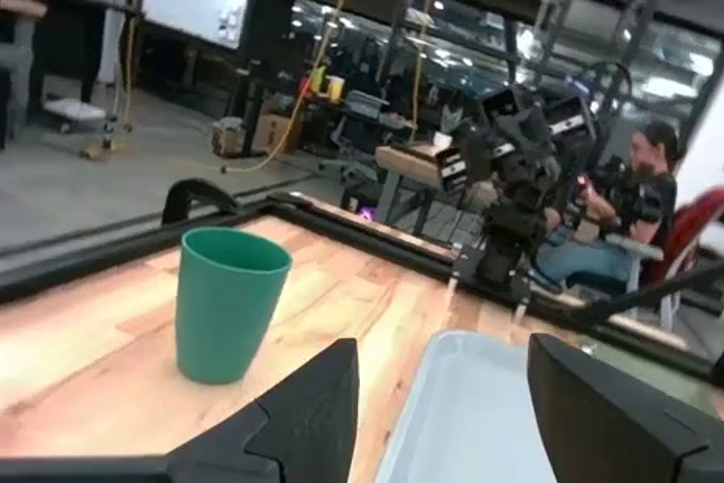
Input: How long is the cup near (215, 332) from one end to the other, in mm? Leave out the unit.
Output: 118
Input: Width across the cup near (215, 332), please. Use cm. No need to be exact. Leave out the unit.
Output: 7
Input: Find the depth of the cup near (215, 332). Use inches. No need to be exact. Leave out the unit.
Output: 14
